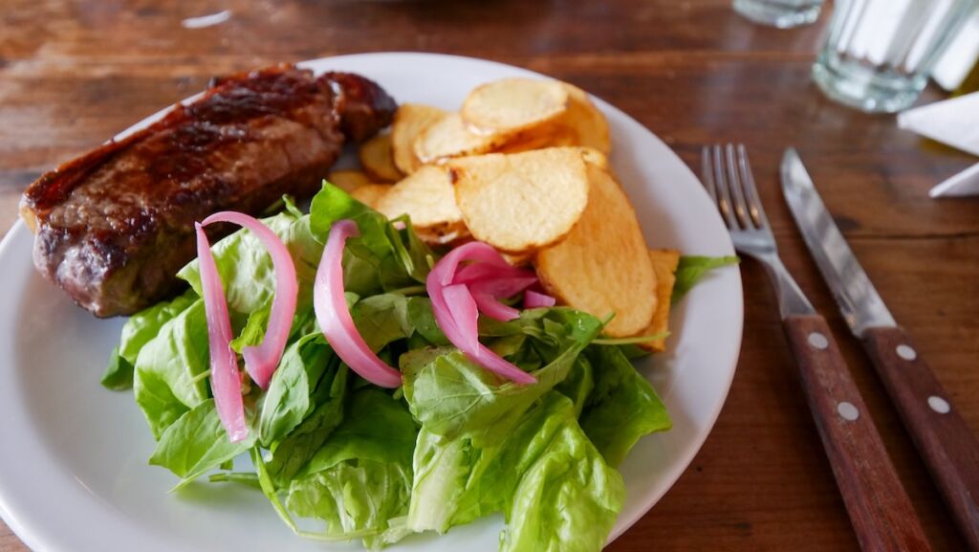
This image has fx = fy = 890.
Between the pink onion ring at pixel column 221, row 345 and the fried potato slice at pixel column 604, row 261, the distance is 13.4cm.
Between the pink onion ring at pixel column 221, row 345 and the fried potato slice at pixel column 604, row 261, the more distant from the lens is the fried potato slice.
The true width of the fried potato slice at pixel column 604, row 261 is 4.0cm.
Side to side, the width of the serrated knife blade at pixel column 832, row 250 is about 1.5cm.
